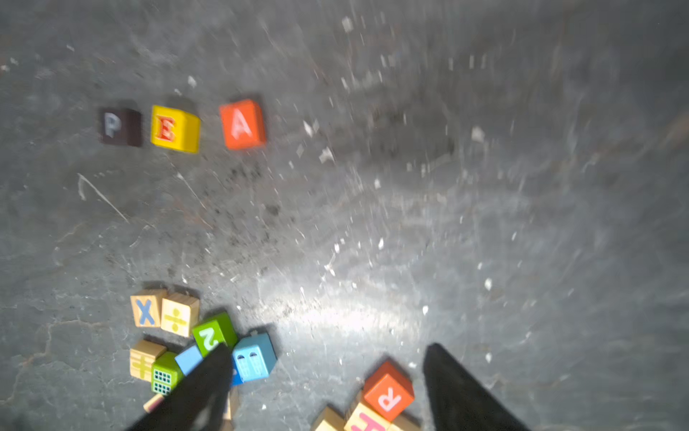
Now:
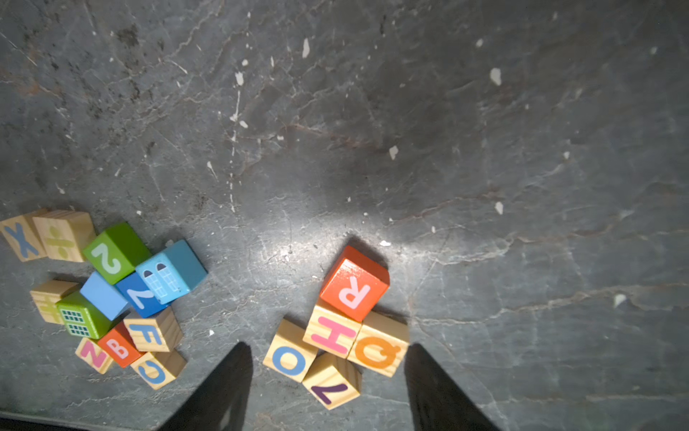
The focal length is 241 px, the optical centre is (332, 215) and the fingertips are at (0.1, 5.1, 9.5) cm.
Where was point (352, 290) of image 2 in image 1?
[388, 397]
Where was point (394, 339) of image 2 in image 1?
out of view
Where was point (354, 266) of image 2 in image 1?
[392, 380]
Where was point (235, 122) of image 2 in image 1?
[327, 269]
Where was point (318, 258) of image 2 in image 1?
[363, 365]
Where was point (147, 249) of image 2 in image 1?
[235, 333]
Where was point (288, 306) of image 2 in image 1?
[332, 396]
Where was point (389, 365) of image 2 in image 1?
out of view
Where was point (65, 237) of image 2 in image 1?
[182, 318]
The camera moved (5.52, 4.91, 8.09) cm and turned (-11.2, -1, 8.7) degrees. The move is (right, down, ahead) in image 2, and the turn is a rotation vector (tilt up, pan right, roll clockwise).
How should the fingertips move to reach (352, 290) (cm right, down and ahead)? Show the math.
Same point in image 1: (388, 397)
Lens distortion: small
Corrected for the turn = (388, 397) rotated by (11.2, 1, -8.7) degrees = (407, 323)
Parallax in x = 407 - 352 = 55 px
Pixels from centre = 407 - 332 = 75 px
Depth = (focal length * move right - pixels from centre * move ahead) / parallax = (241 * 5.52 - 75 * 8.09) / 55 = (1330.32 - 606.75) / 55 = 723.57 / 55 = 13.2 cm
Right of the camera ~ 1.1 cm
Down from the camera ~ 3.8 cm
Offset = (right, down, depth) - fingertips = (1.1, 3.8, 13.2) - (0.1, 5.1, 9.5) = (1.0, -1.3, 3.7) cm
Between the fingers? no
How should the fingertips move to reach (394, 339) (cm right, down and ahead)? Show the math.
Same point in image 1: out of view, so can't triangulate
Depth by eye ~ 14.5 cm
Right of the camera ~ 3.8 cm
Down from the camera ~ 6.9 cm
Offset = (right, down, depth) - fingertips = (3.8, 6.9, 14.5) - (0.1, 5.1, 9.5) = (3.7, 1.8, 5.0) cm
Between the fingers? no
